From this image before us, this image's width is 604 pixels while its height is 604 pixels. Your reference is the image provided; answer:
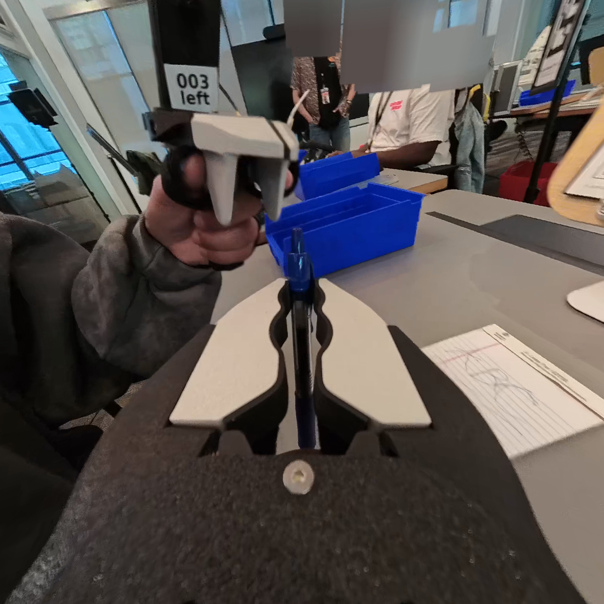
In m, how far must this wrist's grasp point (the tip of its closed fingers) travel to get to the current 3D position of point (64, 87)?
5.465

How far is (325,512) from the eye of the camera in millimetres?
45

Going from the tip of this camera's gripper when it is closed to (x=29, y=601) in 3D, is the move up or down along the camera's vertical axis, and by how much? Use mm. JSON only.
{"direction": "down", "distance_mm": 55}

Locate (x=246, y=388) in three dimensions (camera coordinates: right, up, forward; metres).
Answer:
(-0.015, -0.024, 0.071)

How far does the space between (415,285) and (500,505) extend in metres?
0.408

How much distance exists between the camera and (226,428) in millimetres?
62

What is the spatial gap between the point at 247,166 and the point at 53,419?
0.406m

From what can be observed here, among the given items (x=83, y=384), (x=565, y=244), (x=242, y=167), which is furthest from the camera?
(x=565, y=244)

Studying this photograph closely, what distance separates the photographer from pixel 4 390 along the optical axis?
0.274 meters

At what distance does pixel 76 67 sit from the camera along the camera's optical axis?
350.3 cm

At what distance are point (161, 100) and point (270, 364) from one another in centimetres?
23.9

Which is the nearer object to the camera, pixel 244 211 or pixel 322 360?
pixel 322 360

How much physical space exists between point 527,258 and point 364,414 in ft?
1.677

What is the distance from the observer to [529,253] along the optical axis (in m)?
0.428

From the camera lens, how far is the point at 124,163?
1.603 metres

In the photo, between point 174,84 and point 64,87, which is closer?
point 174,84

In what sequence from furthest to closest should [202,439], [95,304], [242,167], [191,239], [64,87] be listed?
[64,87], [95,304], [191,239], [242,167], [202,439]

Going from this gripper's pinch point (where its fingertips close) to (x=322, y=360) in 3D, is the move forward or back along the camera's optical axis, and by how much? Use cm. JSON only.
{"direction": "back", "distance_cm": 6.3}

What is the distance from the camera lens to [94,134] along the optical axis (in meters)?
1.367

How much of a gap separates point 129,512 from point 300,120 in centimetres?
306.6

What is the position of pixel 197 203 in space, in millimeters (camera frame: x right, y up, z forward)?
(-74, 69, 178)

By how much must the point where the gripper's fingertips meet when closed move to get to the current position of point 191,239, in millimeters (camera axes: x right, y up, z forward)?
(-102, 48, 91)

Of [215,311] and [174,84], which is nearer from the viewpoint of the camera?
[174,84]

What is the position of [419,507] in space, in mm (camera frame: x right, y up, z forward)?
(21, -37, 45)

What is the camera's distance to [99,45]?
3475 mm

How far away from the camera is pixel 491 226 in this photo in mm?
531

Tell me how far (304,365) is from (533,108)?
3000 mm
